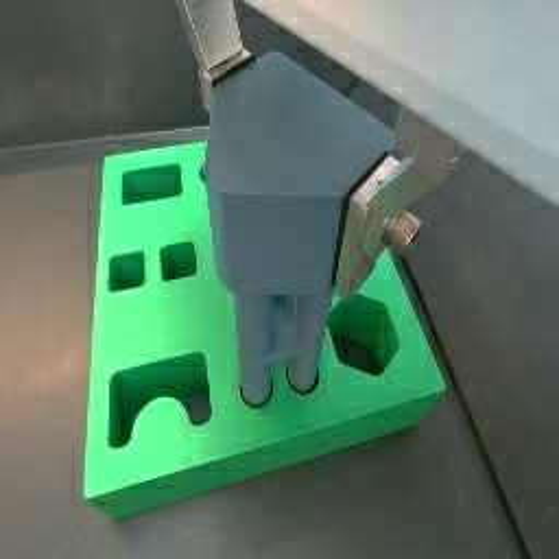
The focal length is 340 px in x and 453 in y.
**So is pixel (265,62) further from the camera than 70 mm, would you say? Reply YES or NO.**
YES.

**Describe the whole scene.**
A gripper with metal fingers holds a blue-grey block with two round prongs, whose ends are at two round holes in a bright green board. The board has several other cut-outs of different shapes, including square ones and one with a rounded notch. It rests on a dull grey surface, and a pale panel crosses the upper right corner.

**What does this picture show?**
It shows a gripper holding a blue-grey two-pronged piece at the holes of a green board with shaped cut-outs.

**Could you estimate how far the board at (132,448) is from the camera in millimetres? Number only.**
200

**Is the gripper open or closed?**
Closed around an object

